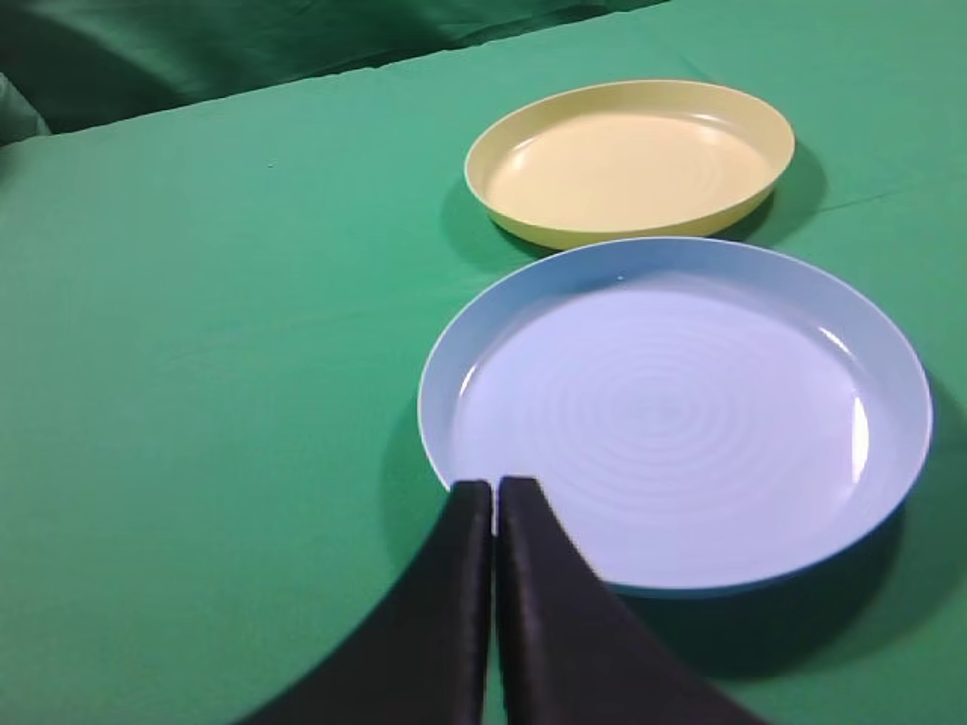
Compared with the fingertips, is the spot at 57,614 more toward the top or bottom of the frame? bottom
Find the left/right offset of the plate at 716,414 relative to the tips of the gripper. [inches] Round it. 4 in to the right
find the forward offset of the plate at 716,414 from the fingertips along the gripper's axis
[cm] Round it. 18 cm
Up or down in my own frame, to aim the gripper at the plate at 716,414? down
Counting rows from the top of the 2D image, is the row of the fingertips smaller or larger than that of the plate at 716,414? larger
